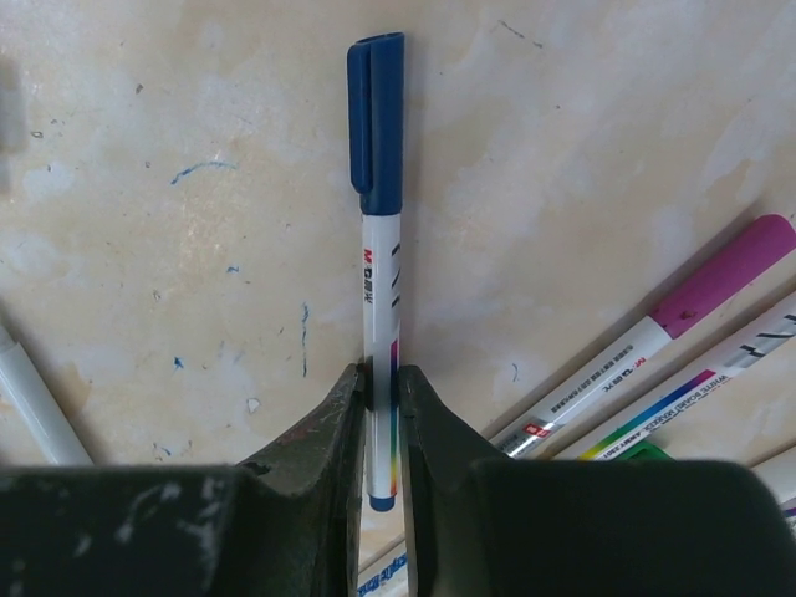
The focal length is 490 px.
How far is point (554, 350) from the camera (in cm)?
15.3
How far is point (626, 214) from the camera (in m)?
0.137
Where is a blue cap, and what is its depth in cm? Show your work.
Position in the image: (374, 56)
Edges: (375, 36), (375, 214)
Apparent size = 214 - 36 = 178 px
Physical size ≈ 4.0 cm
Depth = focal length * physical size / apparent size = 490 * 4.0 / 178 = 11.0 cm
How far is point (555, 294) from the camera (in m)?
0.145
